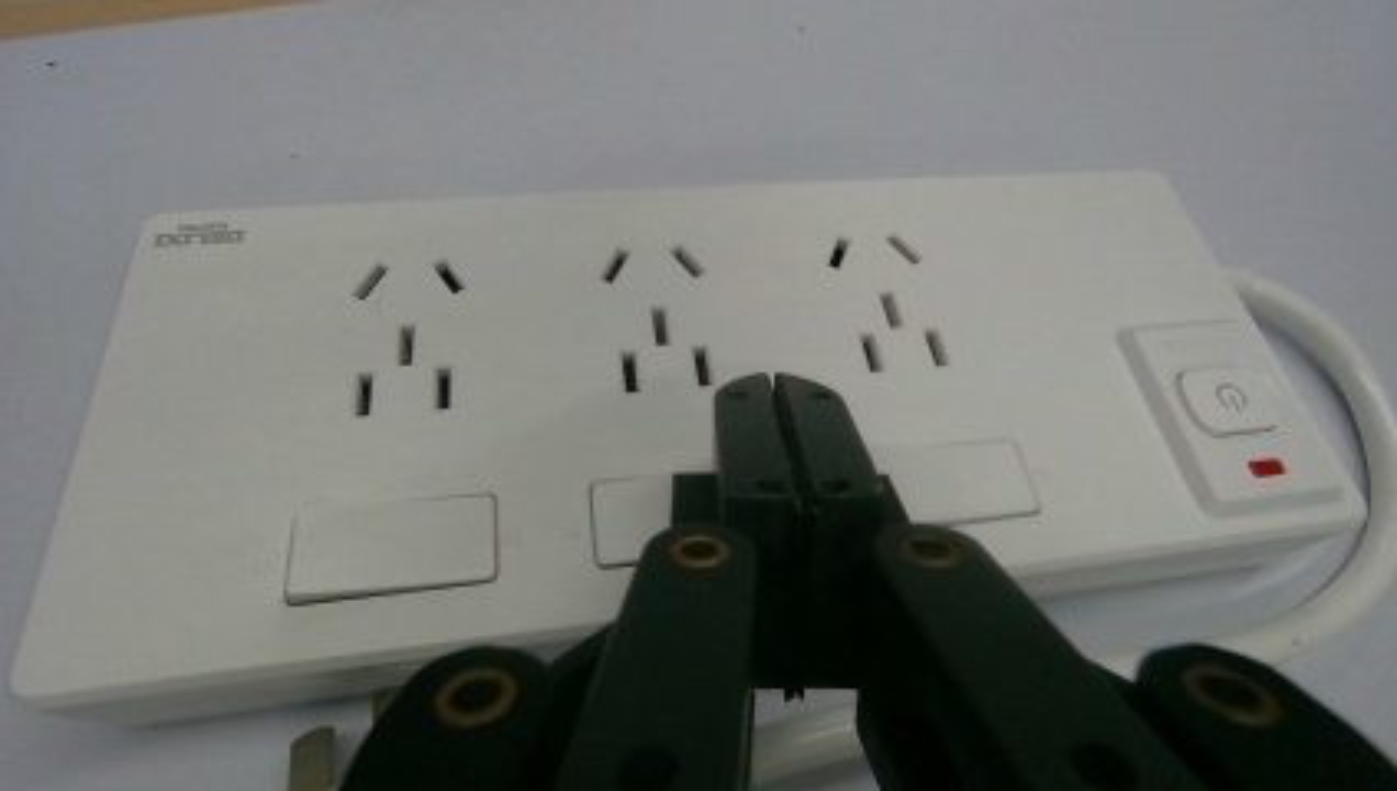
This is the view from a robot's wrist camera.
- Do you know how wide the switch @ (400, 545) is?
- 1.3 centimeters
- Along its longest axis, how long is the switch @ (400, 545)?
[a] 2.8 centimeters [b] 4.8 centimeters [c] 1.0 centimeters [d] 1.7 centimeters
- a
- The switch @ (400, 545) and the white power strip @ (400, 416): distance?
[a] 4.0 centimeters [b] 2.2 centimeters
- b
